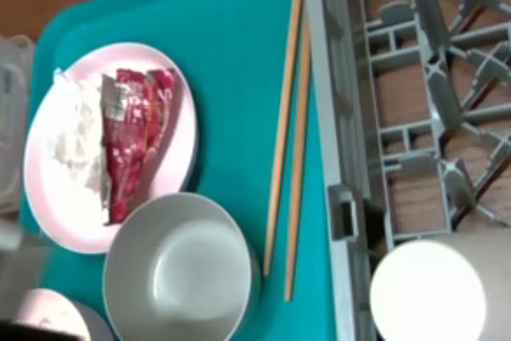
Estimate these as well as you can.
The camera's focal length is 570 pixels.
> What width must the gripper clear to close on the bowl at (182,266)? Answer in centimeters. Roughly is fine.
Roughly 12 centimeters.
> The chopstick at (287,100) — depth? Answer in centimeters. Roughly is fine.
About 42 centimeters.
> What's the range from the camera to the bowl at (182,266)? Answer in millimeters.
I'd estimate 439 millimeters.
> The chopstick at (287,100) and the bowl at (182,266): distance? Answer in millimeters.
Estimated: 149 millimeters.
